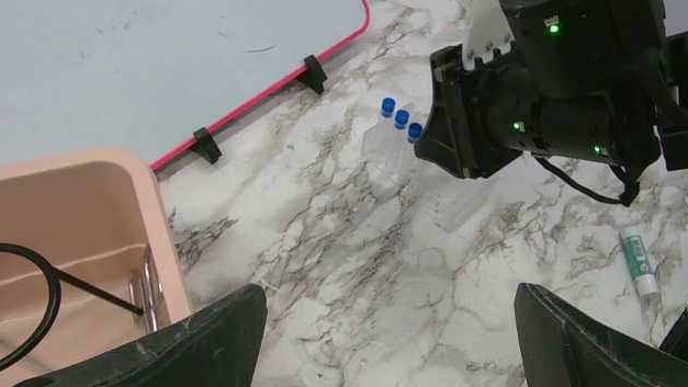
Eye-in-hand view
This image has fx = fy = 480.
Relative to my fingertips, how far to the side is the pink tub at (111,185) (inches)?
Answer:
Approximately 7.7 in left.
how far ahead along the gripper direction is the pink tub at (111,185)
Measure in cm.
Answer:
14.7 cm forward.
